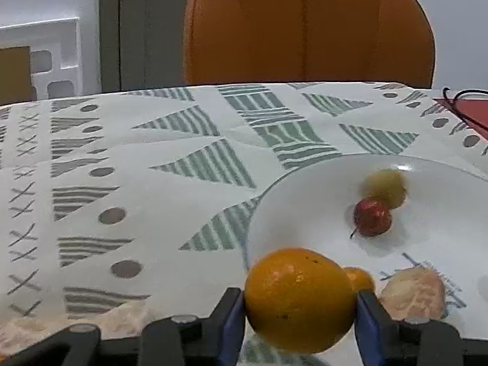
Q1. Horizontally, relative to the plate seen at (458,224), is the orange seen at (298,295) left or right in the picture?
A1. left

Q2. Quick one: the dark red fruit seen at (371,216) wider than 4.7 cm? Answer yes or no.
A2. No

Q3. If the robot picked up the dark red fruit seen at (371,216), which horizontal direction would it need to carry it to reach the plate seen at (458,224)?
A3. right

